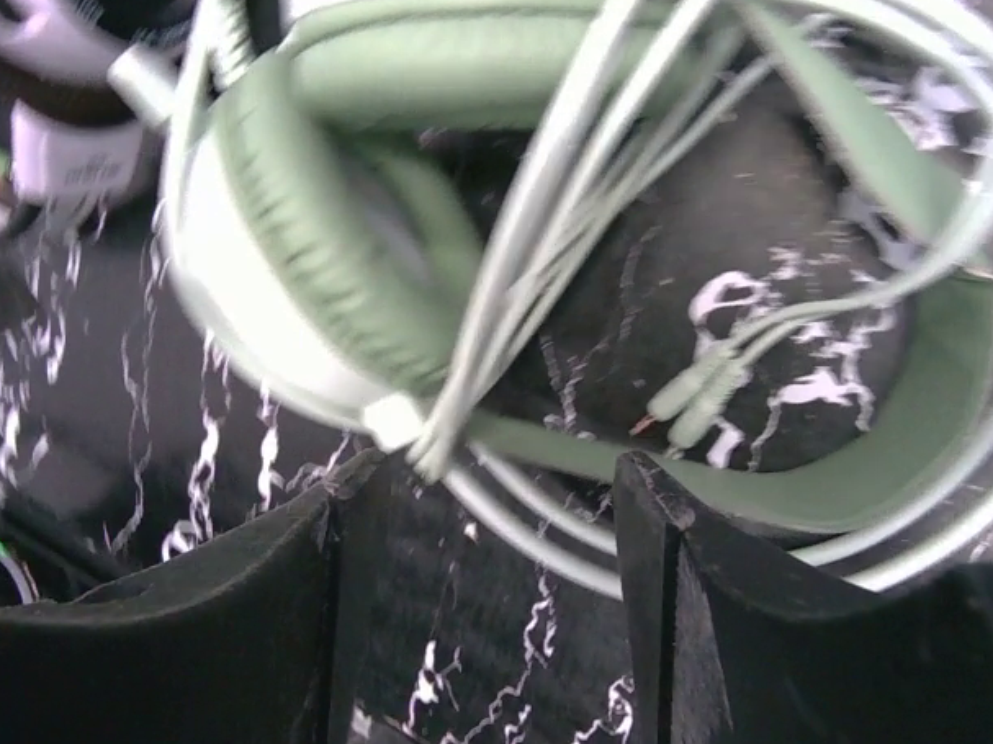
The black-and-white headset at [46, 146] lies to the gripper's left.
From the end effector fingertips to the mint-green headset at [378, 337] it is 4.6 cm.
To be level with the black-and-white headset at [46, 146], the gripper must still advance 14.8 cm.
